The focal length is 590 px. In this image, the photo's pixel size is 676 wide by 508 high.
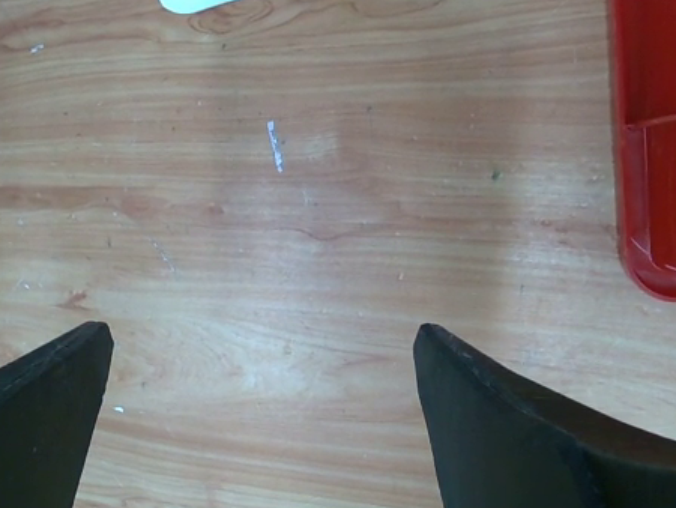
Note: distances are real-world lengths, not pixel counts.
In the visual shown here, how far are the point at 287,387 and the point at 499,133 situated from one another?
6.60 inches

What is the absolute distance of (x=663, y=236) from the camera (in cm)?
24.7

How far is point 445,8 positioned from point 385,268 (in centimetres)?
12.3

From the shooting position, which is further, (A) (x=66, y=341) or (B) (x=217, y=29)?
(B) (x=217, y=29)

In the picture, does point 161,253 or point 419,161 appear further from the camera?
point 161,253

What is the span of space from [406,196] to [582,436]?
21.2 cm

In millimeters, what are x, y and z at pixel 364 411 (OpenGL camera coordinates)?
(13, -82, -308)

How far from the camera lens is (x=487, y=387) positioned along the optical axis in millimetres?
103

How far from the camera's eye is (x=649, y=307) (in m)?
0.27

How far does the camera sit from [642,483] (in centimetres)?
5.9

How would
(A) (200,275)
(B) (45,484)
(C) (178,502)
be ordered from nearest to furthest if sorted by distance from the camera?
(B) (45,484) < (A) (200,275) < (C) (178,502)

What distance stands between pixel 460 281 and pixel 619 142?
9.0 centimetres

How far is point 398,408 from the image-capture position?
0.30m

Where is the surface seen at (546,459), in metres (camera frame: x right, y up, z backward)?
(0.028, -0.027, -0.080)

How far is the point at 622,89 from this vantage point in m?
0.26

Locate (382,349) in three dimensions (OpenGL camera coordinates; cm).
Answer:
(2.2, -4.9, -30.0)

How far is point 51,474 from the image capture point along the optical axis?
10.9cm

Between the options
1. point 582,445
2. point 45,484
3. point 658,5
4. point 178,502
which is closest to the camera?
point 582,445

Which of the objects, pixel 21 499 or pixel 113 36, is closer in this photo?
pixel 21 499

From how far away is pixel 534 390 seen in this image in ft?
0.34

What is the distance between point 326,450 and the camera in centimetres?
31.6

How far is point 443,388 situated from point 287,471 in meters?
0.22

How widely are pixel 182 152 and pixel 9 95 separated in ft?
0.39
